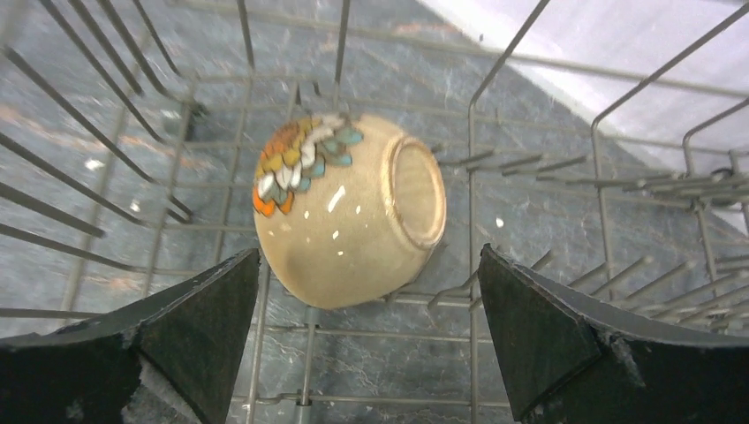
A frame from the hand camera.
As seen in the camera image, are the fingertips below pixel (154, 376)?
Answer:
nope
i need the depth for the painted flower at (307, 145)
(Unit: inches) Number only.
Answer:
7.1
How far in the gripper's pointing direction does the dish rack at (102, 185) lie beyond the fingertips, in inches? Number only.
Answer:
4.1
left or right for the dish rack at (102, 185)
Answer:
left
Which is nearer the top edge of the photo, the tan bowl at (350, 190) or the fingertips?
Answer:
the tan bowl at (350, 190)
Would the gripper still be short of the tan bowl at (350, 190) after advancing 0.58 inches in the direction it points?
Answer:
yep
